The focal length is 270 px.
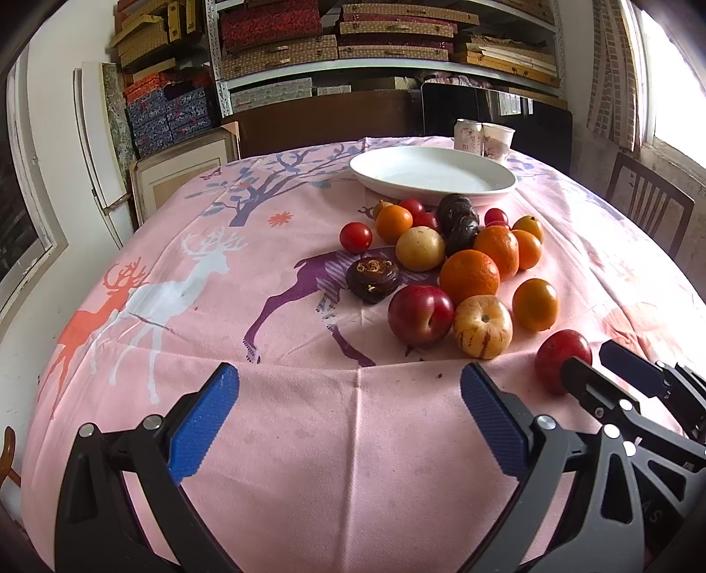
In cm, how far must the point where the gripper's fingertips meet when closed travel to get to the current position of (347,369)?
3.7

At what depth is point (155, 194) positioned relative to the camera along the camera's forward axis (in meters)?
1.07

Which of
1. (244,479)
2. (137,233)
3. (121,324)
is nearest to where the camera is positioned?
(244,479)

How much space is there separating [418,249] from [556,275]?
148mm

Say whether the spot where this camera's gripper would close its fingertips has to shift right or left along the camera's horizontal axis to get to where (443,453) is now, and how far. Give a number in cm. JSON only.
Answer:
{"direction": "right", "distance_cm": 4.9}

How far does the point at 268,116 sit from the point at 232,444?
1.32 m

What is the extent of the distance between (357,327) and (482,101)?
1.35 metres

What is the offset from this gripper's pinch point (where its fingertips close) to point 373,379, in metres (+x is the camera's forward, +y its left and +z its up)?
(0.024, -0.014, -0.018)

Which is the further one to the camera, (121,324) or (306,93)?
(306,93)

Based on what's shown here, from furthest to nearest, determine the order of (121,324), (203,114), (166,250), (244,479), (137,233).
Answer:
1. (203,114)
2. (137,233)
3. (166,250)
4. (121,324)
5. (244,479)

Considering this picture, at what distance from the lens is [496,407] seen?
79mm

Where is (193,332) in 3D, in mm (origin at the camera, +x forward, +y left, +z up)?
(195, 127, -34)

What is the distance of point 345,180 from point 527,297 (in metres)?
0.34

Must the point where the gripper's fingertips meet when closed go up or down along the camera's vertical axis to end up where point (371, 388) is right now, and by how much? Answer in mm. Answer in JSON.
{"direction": "down", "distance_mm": 23}

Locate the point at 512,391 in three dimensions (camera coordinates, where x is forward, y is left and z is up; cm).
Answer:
(13.4, -9.9, -6.1)

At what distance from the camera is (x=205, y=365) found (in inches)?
6.64

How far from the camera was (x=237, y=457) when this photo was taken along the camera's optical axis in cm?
12.2

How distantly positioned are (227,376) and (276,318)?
0.10 m

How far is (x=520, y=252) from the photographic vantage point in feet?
0.69

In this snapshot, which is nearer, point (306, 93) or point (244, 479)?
point (244, 479)

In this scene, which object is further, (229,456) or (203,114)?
(203,114)

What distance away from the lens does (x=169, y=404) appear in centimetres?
14.4

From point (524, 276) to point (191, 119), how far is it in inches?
60.77

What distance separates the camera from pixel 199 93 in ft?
3.11

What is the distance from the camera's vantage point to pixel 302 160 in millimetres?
551

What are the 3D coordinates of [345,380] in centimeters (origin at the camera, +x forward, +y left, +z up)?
(15.6, 0.2, -5.4)

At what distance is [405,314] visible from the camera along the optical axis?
0.513 ft
